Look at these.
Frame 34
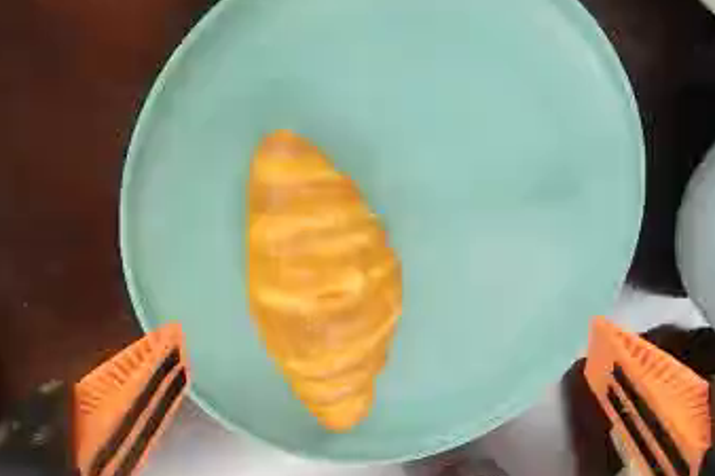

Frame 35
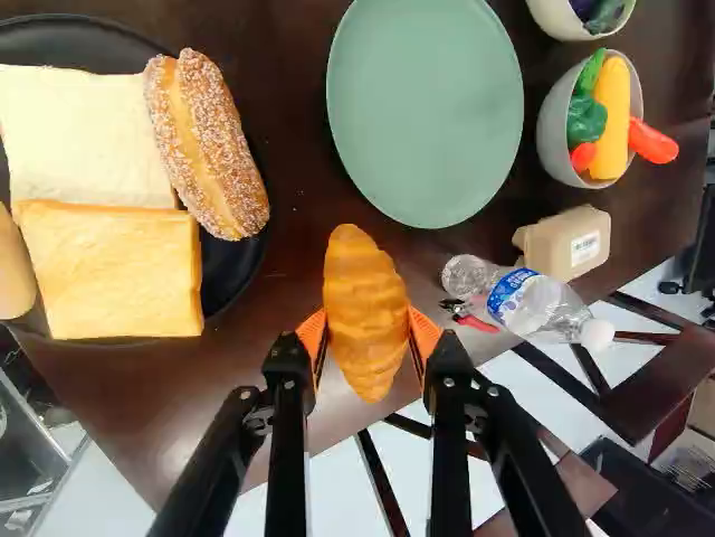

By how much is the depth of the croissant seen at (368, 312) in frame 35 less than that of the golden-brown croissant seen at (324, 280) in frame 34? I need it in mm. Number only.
33
